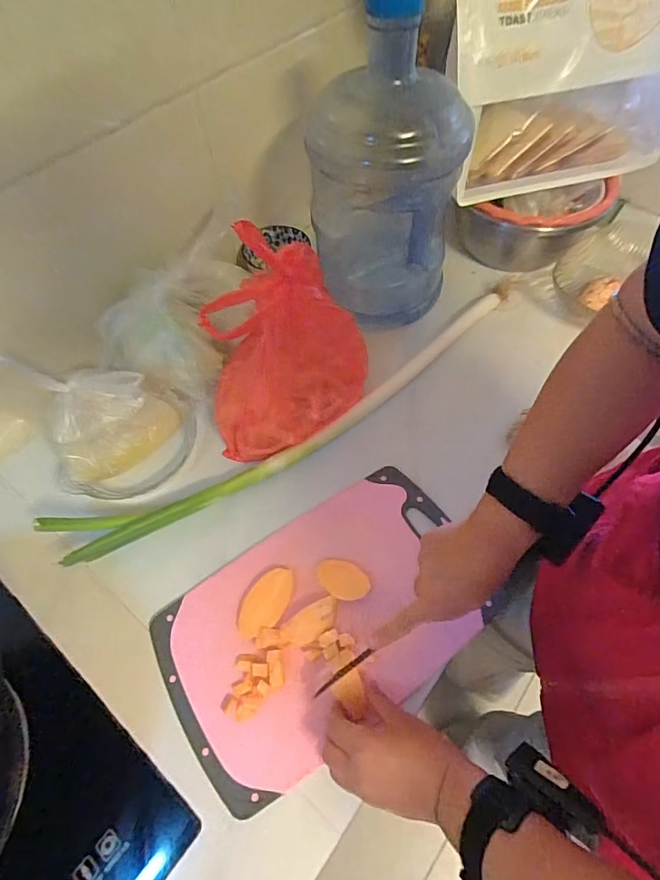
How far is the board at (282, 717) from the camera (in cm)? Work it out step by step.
Edge pixels: (217, 795), (511, 586)
Real size ≈ 38.9 cm
Size in the image = √((511 − 217)² + (795 − 586)²) = 361 px
Focal length ≈ 460 px
Depth = focal length × real size ÷ size in the image = 460 × 38.9 ÷ 361 = 49.6 cm
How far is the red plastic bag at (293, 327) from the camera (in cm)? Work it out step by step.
Edge pixels: (247, 220), (247, 463)
Real size ≈ 28.1 cm
Size in the image = 463 − 220 = 243 px
Depth = focal length × real size ÷ size in the image = 460 × 28.1 ÷ 243 = 53.2 cm
